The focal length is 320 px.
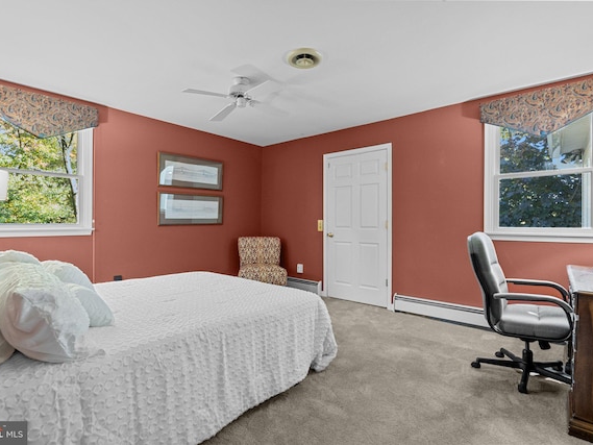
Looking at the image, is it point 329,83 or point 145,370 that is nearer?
point 145,370

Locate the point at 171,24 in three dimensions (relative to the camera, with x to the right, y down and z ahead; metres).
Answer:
(-0.84, -1.33, 2.16)

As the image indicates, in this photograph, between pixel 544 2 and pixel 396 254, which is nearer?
pixel 544 2

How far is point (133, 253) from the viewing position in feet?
12.9

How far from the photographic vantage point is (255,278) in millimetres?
4554

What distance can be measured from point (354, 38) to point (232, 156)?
10.2ft

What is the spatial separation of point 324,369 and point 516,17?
2.69m

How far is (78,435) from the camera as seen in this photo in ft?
3.71

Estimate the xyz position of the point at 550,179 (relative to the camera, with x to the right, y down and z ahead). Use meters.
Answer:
(2.44, -0.41, 3.18)

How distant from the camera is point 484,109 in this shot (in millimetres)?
3403

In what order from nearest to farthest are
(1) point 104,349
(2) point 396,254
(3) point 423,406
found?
(1) point 104,349
(3) point 423,406
(2) point 396,254

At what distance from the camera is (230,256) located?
16.5 ft

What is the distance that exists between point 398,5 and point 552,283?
2.28m

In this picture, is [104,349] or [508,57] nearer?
[104,349]

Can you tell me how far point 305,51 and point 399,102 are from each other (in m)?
1.54

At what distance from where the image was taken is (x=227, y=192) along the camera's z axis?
16.4 feet

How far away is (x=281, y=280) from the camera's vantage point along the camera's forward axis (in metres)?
4.66

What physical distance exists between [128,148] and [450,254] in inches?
156

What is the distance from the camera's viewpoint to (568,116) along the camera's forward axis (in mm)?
2984

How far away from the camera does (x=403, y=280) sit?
400 centimetres

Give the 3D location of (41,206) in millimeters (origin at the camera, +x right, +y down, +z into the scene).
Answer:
(-2667, -164, 3319)

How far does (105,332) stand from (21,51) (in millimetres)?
2429

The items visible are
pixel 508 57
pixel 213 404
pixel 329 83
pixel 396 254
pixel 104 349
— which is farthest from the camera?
pixel 396 254
